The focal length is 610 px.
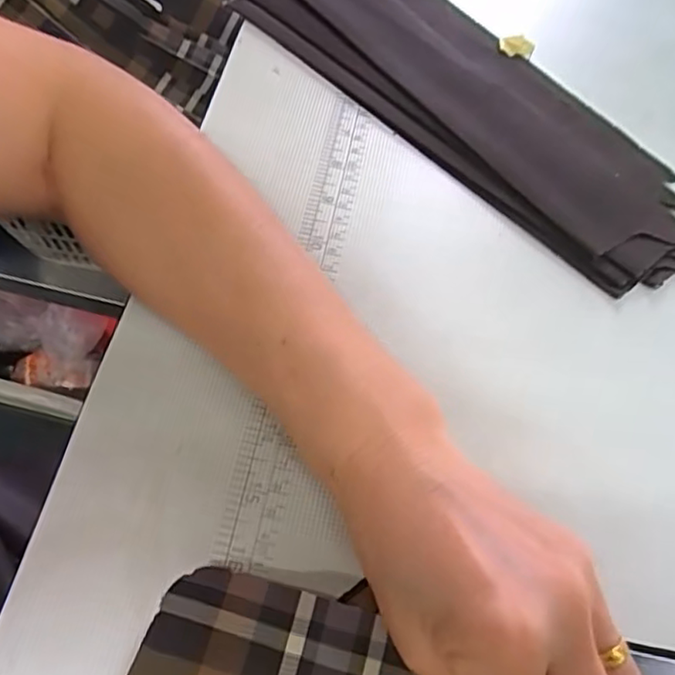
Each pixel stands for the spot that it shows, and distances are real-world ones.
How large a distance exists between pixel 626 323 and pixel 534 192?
0.078m

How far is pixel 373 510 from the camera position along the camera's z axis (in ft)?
0.638

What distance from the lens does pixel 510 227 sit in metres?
0.313

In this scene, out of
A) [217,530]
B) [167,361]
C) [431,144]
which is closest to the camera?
[217,530]

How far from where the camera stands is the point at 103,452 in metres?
0.241

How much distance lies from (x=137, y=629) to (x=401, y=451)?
0.360 ft

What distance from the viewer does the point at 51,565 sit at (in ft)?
0.709

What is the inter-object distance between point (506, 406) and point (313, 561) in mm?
104

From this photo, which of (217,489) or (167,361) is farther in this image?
(167,361)

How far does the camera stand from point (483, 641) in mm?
155

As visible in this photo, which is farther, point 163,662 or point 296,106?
point 296,106

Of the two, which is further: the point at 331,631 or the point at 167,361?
the point at 167,361

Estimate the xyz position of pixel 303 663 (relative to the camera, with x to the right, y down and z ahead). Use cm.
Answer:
(-1.2, 11.0, 20.2)

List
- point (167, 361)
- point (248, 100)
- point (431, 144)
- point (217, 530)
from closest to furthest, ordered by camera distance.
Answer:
point (217, 530)
point (167, 361)
point (431, 144)
point (248, 100)

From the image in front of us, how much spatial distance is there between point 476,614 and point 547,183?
0.762 ft

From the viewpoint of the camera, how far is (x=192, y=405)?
0.254 metres

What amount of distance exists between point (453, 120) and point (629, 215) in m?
0.104

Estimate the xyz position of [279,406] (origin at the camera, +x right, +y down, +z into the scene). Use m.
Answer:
(-0.021, 0.025, 0.222)

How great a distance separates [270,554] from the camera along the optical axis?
22.4cm

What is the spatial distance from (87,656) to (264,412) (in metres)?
0.107

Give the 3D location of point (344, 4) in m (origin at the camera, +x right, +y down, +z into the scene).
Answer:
(0.004, -0.202, 0.385)

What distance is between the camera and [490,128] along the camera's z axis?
33.9 centimetres

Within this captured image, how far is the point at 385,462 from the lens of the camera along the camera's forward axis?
7.91 inches
